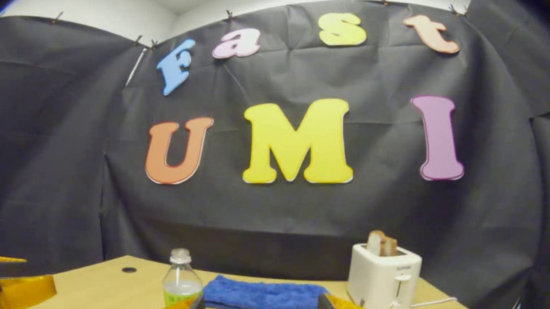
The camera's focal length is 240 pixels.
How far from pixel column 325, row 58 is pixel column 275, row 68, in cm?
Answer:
Around 20.2 centimeters.
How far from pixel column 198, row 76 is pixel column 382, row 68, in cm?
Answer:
Around 76.9 centimeters.
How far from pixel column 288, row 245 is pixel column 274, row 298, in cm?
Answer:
Around 20.6 centimeters.
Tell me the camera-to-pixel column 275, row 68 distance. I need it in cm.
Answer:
Around 88.7 centimeters.
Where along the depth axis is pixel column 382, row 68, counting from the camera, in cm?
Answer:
Around 74.5 centimeters.
